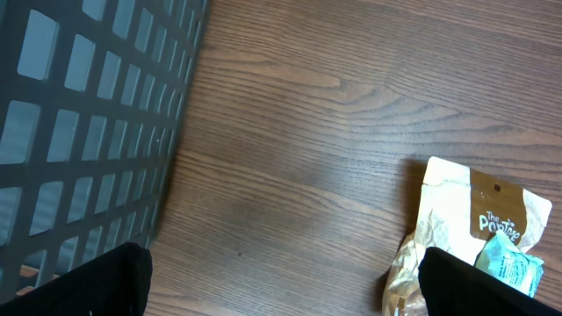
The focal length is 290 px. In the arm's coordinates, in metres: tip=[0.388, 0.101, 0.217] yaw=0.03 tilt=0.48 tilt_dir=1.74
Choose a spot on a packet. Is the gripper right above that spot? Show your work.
Packet: pixel (514, 267)
Where the gripper would land: (294, 192)
Offset right in the picture ≈ 0.187 m
Offset up in the picture ≈ -0.053 m
Picture right, in the arm's axes = (cos(yaw), sin(yaw)) = (cos(0.03), sin(0.03)) = (1.000, 0.030)
Picture up, in the arm's axes = (-sin(yaw), cos(yaw)) = (-0.030, 1.000)
Move = offset right × picture right + offset up × picture up = 0.187 × (1.000, 0.030) + (-0.053) × (-0.030, 1.000) = (0.189, -0.047) m
Goal = tip + move = (0.388, 0.101) + (0.189, -0.047) = (0.577, 0.054) m
Distance to move = √(0.189² + (-0.047)²) = 0.195 m
Lined up (within 0.02 m)? 0.195 ≥ 0.02, so no
